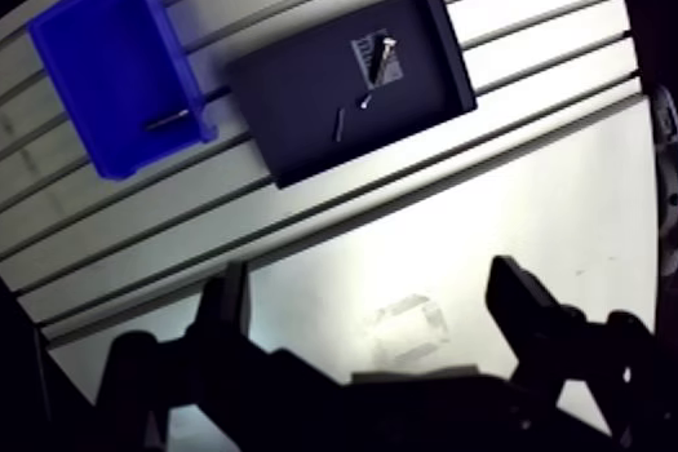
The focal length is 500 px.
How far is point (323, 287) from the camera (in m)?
0.532
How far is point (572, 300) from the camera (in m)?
0.563
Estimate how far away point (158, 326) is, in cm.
54.5
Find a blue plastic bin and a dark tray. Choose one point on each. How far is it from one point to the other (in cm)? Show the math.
Blue plastic bin: at (114, 58), depth ≈ 43.3 cm
Dark tray: at (300, 78), depth ≈ 44.9 cm
Offset across the image ≈ 17.7 cm
Depth offset = 44.9 - 43.3 = 1.6 cm
Distance = √(offset across the image² + depth offset²) = √(17.7² + 1.6²) = 17.8 cm
